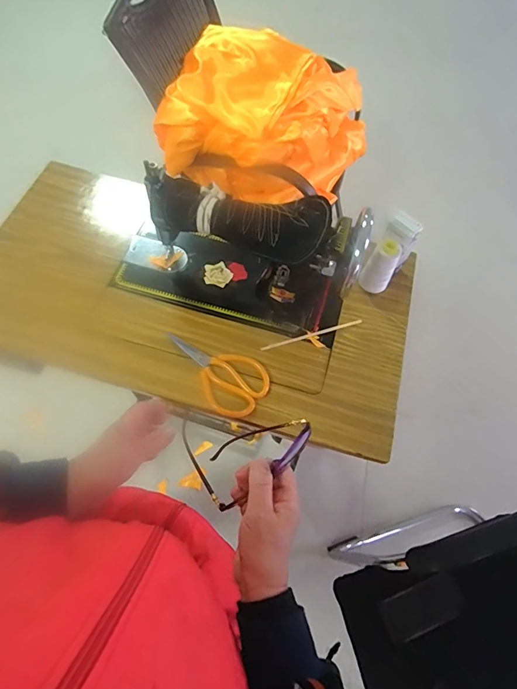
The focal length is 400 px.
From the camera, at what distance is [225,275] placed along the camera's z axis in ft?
2.467

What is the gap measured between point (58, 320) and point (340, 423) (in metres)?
0.525

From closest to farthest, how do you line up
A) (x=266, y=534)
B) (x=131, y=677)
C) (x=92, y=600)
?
(x=131, y=677)
(x=92, y=600)
(x=266, y=534)

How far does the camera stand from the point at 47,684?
0.148 meters

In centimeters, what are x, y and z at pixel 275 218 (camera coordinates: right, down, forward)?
(2.4, -18.1, 57.8)

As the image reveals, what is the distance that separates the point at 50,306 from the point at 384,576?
838 mm

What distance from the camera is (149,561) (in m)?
0.264

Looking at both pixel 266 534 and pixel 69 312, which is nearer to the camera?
pixel 266 534

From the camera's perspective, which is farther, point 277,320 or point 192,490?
point 192,490

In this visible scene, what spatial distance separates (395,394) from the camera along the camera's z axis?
649 mm

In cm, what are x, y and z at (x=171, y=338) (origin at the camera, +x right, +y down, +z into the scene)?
(-15.1, -1.0, 69.3)

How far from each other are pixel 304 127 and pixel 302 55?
0.239 meters

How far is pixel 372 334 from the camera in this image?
2.305 ft

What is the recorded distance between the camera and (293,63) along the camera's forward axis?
1077 mm

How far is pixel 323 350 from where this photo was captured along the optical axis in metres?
0.694

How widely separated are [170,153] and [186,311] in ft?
1.858

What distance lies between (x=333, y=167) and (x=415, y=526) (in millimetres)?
1117

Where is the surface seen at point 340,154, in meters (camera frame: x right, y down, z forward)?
(0.252, -0.581, 1.231)

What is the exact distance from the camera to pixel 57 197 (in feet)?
2.621

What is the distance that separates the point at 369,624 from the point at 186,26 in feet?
5.102

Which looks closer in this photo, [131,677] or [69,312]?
[131,677]

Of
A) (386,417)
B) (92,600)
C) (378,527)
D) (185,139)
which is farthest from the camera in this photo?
(378,527)

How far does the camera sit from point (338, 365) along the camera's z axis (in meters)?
0.683
